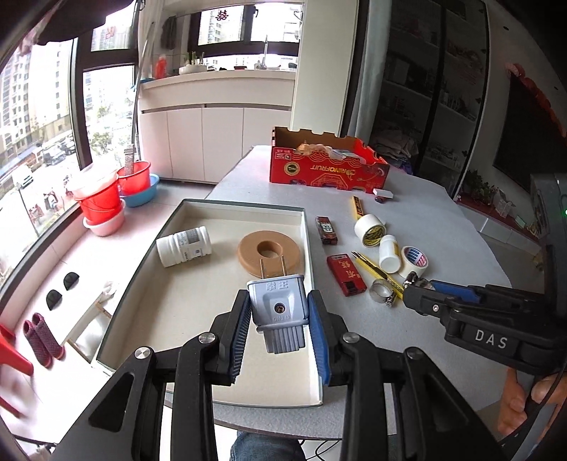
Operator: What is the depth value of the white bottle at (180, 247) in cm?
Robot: About 25.2cm.
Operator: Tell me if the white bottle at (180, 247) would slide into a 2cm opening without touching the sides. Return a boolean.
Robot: False
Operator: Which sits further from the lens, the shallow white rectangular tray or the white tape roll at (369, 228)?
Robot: The white tape roll.
